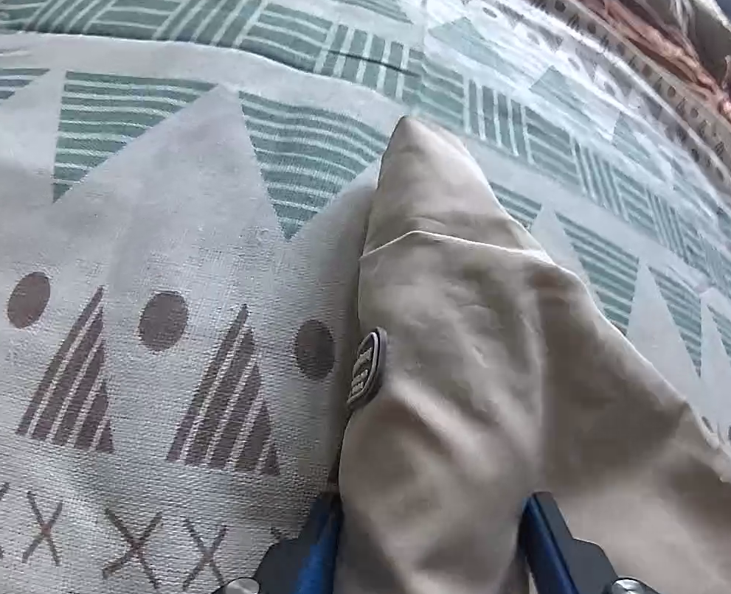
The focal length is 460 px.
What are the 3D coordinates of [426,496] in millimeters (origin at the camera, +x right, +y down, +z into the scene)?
(13, 44, 92)

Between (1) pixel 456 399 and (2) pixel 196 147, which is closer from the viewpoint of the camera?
(1) pixel 456 399

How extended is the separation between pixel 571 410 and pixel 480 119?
166mm

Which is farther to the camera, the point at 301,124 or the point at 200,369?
the point at 301,124

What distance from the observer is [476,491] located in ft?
0.312

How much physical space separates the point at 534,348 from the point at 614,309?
0.113 metres

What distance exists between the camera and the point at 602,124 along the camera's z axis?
0.984 ft

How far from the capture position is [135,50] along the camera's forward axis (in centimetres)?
15.5

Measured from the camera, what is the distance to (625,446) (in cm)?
12.8

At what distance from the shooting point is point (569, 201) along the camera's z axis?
0.229 metres

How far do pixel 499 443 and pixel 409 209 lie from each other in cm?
7.4

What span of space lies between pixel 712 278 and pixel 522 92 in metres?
0.206

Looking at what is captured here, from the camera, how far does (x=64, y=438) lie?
0.301 ft

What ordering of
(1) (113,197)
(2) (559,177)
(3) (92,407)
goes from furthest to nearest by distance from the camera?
(2) (559,177) > (1) (113,197) > (3) (92,407)

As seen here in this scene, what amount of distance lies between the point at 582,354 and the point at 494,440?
4.6 cm

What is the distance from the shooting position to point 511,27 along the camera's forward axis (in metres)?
0.310

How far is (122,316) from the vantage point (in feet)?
0.359

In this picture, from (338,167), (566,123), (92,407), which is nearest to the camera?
(92,407)

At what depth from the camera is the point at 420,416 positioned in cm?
10.1

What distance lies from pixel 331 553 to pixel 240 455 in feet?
0.110

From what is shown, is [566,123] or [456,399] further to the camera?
[566,123]

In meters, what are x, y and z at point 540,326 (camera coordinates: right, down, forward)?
(0.052, 0.008, 0.127)

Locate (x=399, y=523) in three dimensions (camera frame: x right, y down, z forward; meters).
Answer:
(0.007, 0.049, 0.090)
